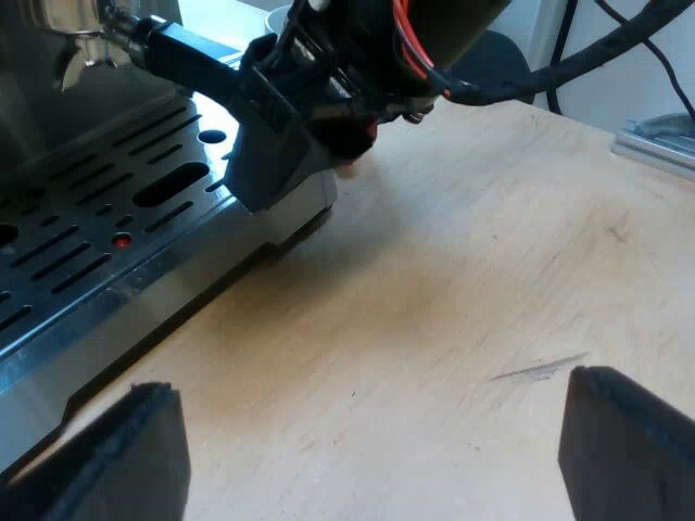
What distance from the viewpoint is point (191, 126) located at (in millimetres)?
451

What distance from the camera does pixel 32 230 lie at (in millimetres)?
360

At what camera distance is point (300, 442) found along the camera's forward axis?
1.123ft

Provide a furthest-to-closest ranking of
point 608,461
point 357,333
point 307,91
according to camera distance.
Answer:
point 357,333
point 307,91
point 608,461

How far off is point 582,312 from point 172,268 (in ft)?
0.856

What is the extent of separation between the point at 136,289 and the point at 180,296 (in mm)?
30

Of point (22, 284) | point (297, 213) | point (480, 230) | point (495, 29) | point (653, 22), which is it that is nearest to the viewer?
point (653, 22)

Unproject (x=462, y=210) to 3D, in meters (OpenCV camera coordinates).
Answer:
(0.081, -0.052, 0.506)

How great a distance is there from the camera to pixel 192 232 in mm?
372

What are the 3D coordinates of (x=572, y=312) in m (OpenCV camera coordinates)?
(0.142, 0.023, 0.433)

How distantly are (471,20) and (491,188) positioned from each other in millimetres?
286

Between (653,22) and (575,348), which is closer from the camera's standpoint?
(653,22)

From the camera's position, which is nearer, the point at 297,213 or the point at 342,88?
the point at 342,88

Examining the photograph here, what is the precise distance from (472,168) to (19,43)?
13.38 inches

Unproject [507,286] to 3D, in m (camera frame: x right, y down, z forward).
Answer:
(0.102, 0.006, 0.446)

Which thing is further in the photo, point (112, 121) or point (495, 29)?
point (495, 29)

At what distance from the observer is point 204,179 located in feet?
1.335

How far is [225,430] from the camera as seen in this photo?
1.128 ft

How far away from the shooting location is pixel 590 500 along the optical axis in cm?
10.9

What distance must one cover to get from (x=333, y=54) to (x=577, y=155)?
38.2cm

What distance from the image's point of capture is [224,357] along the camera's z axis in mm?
379

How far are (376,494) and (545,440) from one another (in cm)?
9.9

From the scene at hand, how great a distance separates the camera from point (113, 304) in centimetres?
33.3
